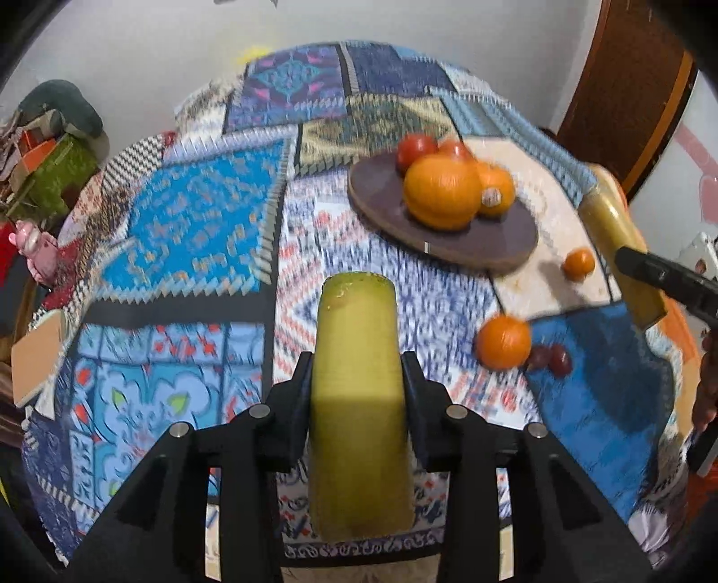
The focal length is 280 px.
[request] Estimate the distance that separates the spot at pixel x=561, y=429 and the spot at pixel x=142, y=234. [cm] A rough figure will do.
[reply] 40 centimetres
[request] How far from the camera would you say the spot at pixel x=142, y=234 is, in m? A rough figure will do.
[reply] 0.22 metres
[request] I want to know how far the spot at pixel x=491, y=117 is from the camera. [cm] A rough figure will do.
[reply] 37 centimetres
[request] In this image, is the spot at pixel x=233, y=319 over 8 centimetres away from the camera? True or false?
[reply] True
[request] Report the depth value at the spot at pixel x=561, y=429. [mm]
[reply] 133 millimetres
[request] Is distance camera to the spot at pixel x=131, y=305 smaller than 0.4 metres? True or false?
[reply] True
